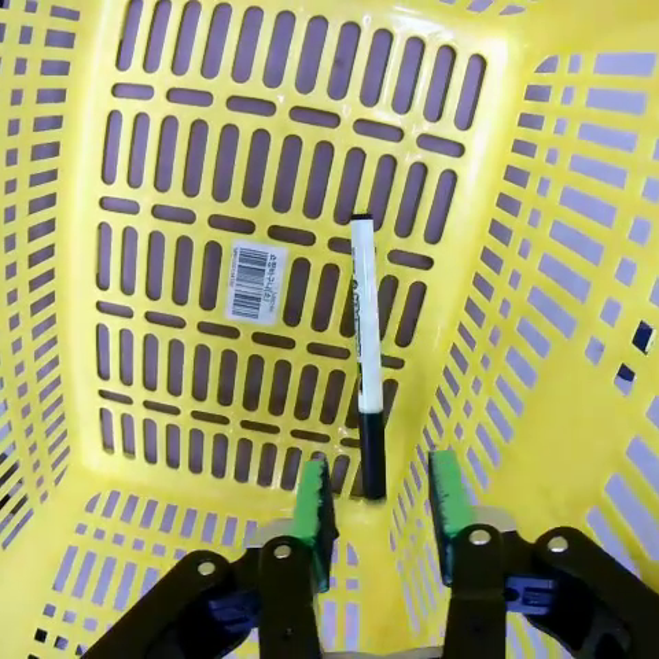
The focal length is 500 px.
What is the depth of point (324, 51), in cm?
18.4
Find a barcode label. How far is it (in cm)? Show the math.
Position in the image: (251, 278)
Opposite edges: (229, 279), (280, 286)
Span in pixels = sqrt((280 - 229)^2 + (286 - 279)^2) = 51 px
Physical span ≈ 2.4 cm
Depth = focal length * physical span / span in pixels = 500 * 2.4 / 51 = 23.5 cm
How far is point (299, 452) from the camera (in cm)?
27.2
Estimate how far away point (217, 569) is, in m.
0.094
